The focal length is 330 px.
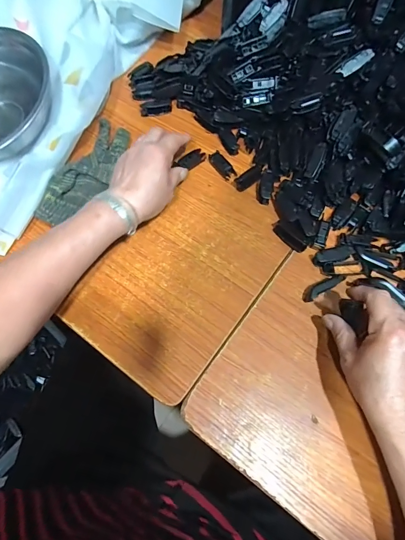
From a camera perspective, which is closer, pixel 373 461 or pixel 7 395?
pixel 373 461

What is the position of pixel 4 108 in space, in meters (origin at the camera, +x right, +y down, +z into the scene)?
(-0.299, -0.245, 0.492)

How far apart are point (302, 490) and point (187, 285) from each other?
242 mm

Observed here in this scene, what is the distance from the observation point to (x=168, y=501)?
1.294 feet

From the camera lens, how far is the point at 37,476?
406 mm

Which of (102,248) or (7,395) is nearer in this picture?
(102,248)

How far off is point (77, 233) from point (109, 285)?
3.56 inches

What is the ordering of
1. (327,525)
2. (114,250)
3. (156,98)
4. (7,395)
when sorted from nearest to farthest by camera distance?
(327,525) < (114,250) < (156,98) < (7,395)

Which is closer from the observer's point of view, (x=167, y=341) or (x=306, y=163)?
(x=167, y=341)

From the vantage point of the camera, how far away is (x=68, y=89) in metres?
0.44

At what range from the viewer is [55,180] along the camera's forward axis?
16.69 inches

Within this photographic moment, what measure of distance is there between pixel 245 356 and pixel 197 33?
56.5cm

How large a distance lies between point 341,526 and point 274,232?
1.042 ft

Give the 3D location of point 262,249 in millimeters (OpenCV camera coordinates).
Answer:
(77, -26, 418)

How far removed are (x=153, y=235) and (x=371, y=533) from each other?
0.39 meters

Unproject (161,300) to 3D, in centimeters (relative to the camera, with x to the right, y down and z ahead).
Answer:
(-4.9, 3.7, 39.1)

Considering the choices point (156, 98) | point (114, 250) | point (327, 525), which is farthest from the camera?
point (156, 98)

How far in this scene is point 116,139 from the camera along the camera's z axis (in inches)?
18.11

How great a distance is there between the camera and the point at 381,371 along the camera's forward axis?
0.29 meters

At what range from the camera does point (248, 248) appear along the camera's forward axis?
1.375 feet

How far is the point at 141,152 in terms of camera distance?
375 millimetres

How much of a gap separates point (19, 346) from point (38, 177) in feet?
0.74

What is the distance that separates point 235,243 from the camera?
42.1cm
